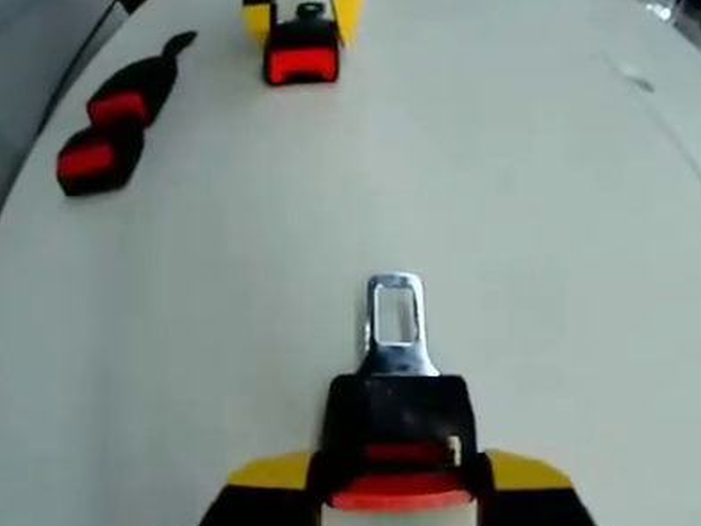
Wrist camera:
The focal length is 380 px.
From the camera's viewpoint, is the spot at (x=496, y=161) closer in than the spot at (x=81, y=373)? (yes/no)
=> No.
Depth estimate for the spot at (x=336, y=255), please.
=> 169 millimeters.
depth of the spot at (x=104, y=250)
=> 169 millimeters.
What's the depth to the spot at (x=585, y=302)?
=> 159 millimeters.
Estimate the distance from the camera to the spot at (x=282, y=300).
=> 157 millimeters.
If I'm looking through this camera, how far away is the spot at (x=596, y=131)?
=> 234 millimeters.
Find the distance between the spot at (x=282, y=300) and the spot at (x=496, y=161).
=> 144 millimeters.
